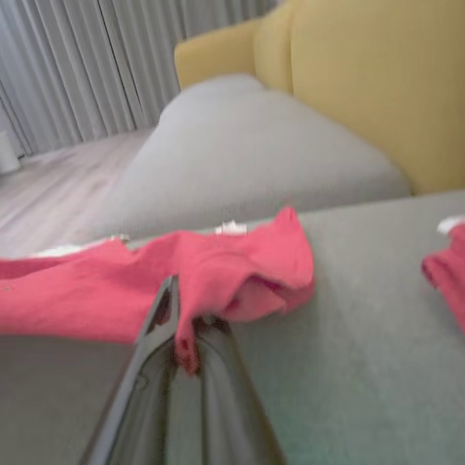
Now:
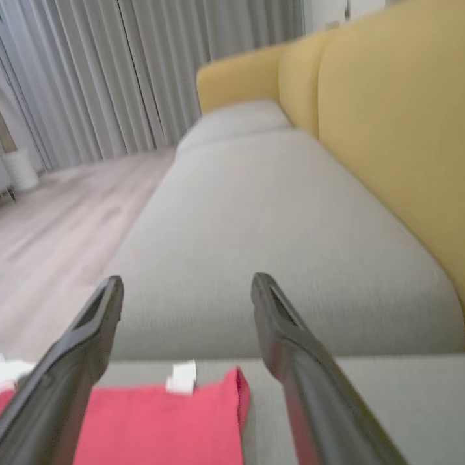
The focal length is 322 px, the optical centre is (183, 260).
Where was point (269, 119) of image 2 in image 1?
[246, 86]
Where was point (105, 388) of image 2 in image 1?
[127, 241]
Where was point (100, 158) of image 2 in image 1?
[80, 140]
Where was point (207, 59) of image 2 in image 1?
[183, 38]
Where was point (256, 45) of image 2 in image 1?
[231, 23]
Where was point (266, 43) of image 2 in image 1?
[240, 21]
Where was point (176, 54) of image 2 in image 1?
[153, 33]
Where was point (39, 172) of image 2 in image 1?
[19, 156]
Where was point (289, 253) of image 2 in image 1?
[269, 159]
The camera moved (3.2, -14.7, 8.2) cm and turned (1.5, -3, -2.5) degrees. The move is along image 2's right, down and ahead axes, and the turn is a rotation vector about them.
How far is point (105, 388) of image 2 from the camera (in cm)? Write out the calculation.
In image 1: (127, 241)
Lens distortion: small
With the camera's turn undone = (127, 241) rotated by (-1.5, 3, 2.5) degrees = (145, 248)
Shift in y = 248 − 388 = -140 px
Pixels from centre = 248 − 260 = -12 px
Depth = (focal length × move down − pixels from centre × move ahead) / shift = (322 × (-14.7) − (-12) × 8.2) / (-140) = (-4733.4 − (-98.4)) / (-140) = -4635 / (-140) = 33.1 cm
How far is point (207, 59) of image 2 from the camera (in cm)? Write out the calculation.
In image 1: (183, 38)
Lens distortion: small
With the camera's turn undone = (183, 38) rotated by (-1.5, 3, 2.5) degrees = (209, 50)
Shift in y = 50 − 59 = -9 px, too small to triangulate
Estimated depth ≈ 298.9 cm
